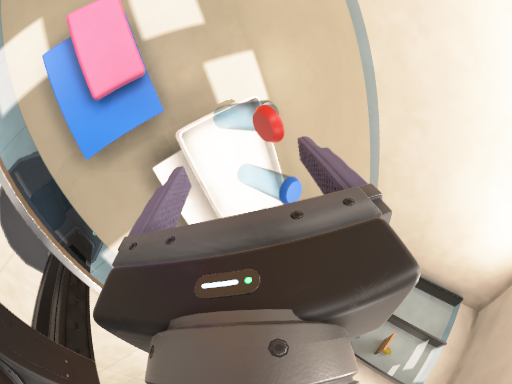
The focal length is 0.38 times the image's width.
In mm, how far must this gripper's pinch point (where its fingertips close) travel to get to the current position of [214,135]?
102

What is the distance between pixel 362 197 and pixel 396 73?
2066mm

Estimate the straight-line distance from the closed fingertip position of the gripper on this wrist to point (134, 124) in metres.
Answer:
0.150

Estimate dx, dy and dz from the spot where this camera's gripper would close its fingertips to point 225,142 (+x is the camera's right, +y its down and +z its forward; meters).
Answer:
(-0.030, -0.043, 0.091)

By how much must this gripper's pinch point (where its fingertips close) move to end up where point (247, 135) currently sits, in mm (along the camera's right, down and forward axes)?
(0, -59, 111)

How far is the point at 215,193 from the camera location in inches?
11.42

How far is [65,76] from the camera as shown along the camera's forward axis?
0.122 meters

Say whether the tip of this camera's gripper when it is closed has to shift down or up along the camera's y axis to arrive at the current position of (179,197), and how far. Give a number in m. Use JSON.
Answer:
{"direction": "down", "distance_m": 0.033}

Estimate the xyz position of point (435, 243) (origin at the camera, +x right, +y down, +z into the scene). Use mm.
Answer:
(2398, 688, 1788)

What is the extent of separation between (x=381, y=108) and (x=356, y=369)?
223.8 cm

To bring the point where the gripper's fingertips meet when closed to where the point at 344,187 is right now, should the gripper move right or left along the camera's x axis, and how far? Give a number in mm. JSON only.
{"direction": "right", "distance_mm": 59}

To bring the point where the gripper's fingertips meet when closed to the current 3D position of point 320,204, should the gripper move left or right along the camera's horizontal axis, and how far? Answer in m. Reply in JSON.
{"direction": "right", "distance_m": 0.038}

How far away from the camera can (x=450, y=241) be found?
1566 mm

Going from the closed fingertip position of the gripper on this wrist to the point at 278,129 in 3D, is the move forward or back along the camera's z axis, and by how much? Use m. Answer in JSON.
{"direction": "back", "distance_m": 0.039}

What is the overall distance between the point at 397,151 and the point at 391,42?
1.157 m

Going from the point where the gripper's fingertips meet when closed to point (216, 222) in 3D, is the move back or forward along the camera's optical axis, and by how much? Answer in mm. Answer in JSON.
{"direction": "back", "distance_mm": 107}

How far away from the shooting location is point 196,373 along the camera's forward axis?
0.079 ft

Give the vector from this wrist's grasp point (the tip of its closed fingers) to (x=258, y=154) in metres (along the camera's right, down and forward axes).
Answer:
(0.017, -0.033, 0.135)

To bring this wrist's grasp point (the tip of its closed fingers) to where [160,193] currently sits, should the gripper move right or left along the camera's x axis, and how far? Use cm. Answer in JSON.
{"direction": "left", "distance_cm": 5.9}

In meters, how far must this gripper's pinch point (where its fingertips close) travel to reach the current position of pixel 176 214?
0.077
